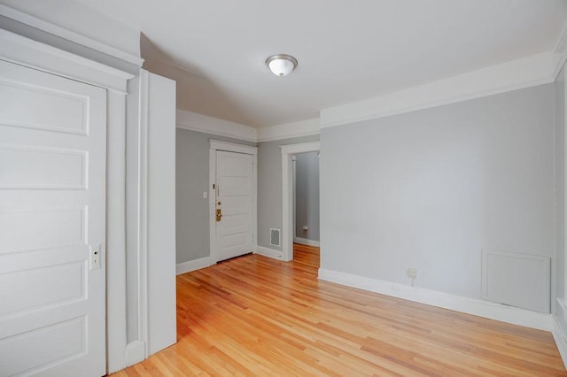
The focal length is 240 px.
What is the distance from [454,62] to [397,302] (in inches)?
107

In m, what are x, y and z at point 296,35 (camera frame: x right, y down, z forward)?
(0.11, -1.26, 2.01)

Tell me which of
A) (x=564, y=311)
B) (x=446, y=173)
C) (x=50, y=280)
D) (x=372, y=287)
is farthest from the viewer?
(x=372, y=287)

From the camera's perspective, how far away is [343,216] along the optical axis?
3.64 metres

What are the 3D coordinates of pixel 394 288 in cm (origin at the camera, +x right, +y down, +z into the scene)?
(144, 129, 315)

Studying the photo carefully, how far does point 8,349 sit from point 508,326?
13.1 feet

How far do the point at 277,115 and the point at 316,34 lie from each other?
2.21 metres

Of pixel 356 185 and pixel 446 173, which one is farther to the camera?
pixel 356 185

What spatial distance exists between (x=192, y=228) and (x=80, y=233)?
8.35 ft

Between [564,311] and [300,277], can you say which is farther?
[300,277]

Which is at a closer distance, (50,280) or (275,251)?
(50,280)

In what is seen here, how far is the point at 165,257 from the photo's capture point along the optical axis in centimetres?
211

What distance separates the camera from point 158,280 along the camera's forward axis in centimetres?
206

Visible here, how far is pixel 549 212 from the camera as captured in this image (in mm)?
2311

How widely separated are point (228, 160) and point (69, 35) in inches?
123

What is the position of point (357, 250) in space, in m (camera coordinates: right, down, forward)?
(1.06, 0.88, 3.48)

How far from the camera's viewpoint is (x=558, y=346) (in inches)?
81.4

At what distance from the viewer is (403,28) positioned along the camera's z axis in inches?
75.4

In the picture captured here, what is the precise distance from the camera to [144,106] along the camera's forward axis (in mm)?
1976

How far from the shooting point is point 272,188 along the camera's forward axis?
196 inches

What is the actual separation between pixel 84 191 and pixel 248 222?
3.55m

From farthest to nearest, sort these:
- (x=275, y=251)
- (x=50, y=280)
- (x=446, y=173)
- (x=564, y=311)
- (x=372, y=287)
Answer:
(x=275, y=251), (x=372, y=287), (x=446, y=173), (x=564, y=311), (x=50, y=280)

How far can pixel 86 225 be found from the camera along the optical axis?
170cm
